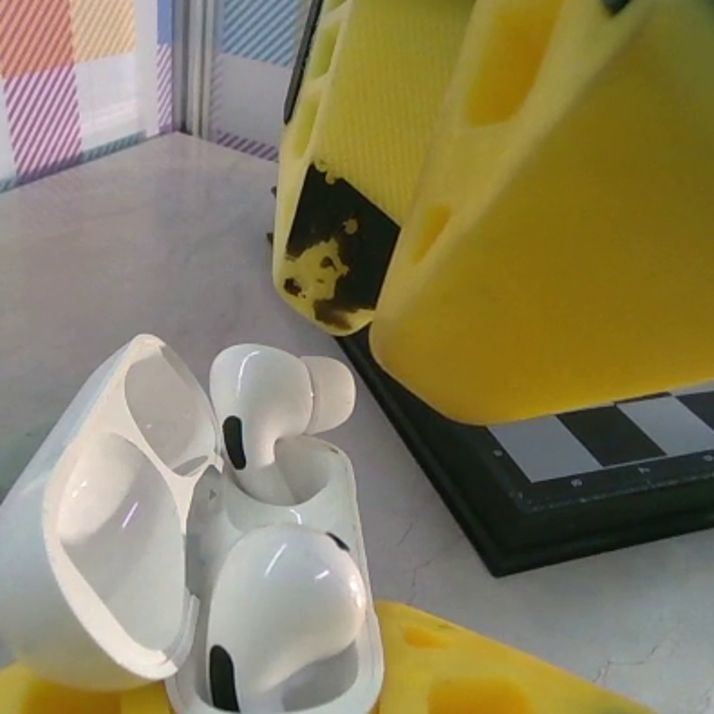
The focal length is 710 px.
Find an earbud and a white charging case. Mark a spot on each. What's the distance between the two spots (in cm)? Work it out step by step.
Earbud: at (288, 602), depth ≈ 6.4 cm
White charging case: at (91, 602), depth ≈ 5.7 cm
Difference in the image plane ≈ 1.6 cm
Depth difference = 6.4 - 5.7 = 0.7 cm
Total distance = sqrt(difference in the image plane^2 + depth difference^2) = sqrt(1.6^2 + 0.7^2) = 1.7 cm
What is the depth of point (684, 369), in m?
0.057
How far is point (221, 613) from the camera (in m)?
0.065
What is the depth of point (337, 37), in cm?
11.0
